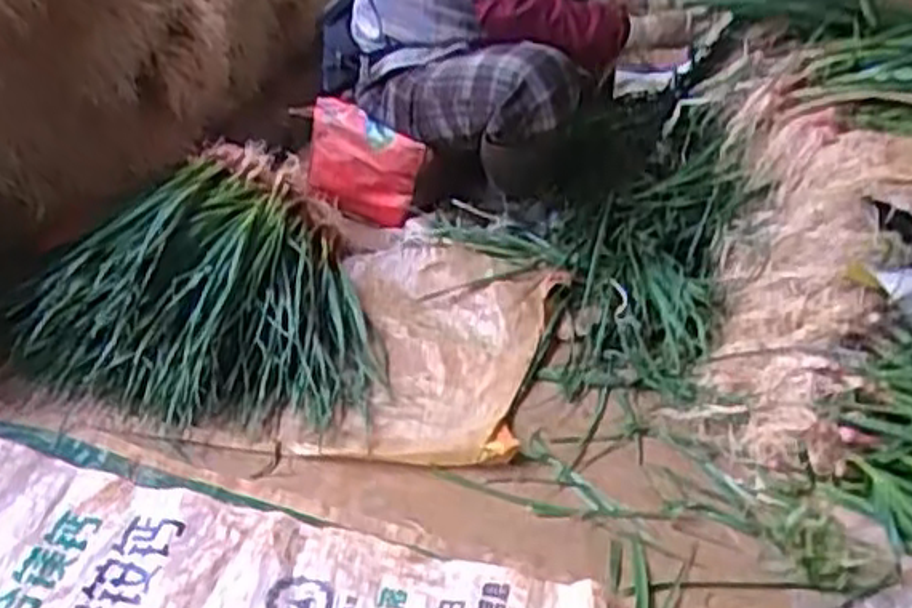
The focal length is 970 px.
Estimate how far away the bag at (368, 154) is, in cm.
191.3
